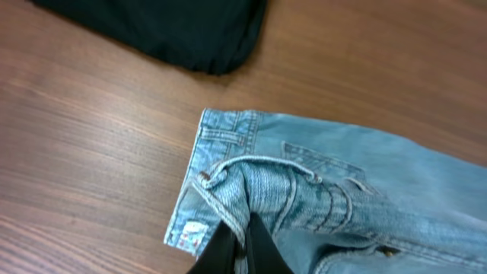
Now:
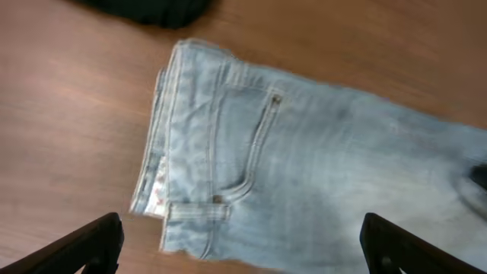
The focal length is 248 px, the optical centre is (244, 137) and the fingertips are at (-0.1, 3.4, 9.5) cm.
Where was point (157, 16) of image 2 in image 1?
[205, 65]
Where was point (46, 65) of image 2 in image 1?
[110, 100]
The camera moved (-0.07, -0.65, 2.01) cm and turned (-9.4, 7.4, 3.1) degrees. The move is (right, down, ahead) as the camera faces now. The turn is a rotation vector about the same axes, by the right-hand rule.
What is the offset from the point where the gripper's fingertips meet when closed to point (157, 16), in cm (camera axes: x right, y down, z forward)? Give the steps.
Same point in image 1: (205, 65)
Lens distortion: small
With the camera's turn undone = (205, 65) rotated by (9.4, -7.4, -3.1) degrees = (162, 18)
Disparity in x = 162 − 157 = 5 px, too small to triangulate
Depth by eye ≈ 22.5 cm
Right of the camera = (x − centre x) × depth / focal length = (157 − 244) × 22.5 / 248 = -7.9 cm
Down from the camera = (y − centre y) × depth / focal length = (16 − 137) × 22.5 / 248 = -11.0 cm
From the fingertips = (right, down, depth) − fingertips = (-7.9, -11.0, 22.5) − (-0.1, 3.4, 9.5) = (-7.8, -14.4, 13.0) cm
Between the fingers? no
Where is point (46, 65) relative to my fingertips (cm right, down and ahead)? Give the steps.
Same point in image 1: (110, 100)
Lens distortion: small, but the shift is too small to rely on once the turn is undone
Depth by eye ≈ 23.2 cm
Right of the camera ≈ -18.8 cm
Down from the camera ≈ -6.9 cm
From the fingertips = (right, down, depth) − fingertips = (-18.8, -6.9, 23.2) − (-0.1, 3.4, 9.5) = (-18.7, -10.3, 13.7) cm
Between the fingers? no
